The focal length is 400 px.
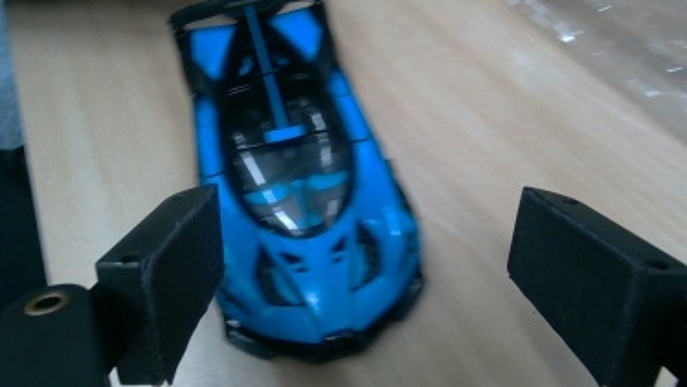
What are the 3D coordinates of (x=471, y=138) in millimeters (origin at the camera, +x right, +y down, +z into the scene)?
(55, -24, 174)

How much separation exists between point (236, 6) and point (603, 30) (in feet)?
0.619

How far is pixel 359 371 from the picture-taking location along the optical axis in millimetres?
123

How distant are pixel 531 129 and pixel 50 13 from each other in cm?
27.1

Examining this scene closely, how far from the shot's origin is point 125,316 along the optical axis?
0.063 meters

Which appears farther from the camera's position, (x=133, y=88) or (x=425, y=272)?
(x=133, y=88)

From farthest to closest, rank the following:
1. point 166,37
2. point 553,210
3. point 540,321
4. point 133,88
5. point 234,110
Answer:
point 166,37 > point 133,88 > point 234,110 > point 540,321 > point 553,210

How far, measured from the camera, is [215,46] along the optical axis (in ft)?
0.532

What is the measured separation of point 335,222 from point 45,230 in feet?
0.371

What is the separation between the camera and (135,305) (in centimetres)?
6.3

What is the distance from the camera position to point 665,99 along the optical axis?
0.612 ft

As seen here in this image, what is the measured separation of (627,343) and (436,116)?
0.127m

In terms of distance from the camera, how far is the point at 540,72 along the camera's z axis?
0.646 feet

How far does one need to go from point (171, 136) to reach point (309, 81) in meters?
0.067

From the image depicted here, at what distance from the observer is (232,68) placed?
16.0cm

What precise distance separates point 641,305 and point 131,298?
3.26 inches

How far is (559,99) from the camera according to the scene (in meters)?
0.187

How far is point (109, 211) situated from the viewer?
0.501 feet

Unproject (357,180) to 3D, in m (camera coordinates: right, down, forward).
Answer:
(0.005, -0.004, 0.139)

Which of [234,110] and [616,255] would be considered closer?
[616,255]

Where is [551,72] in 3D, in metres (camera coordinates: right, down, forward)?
(0.101, -0.059, 0.197)

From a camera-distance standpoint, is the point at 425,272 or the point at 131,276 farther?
the point at 425,272

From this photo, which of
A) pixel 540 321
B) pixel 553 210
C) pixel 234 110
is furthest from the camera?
pixel 234 110
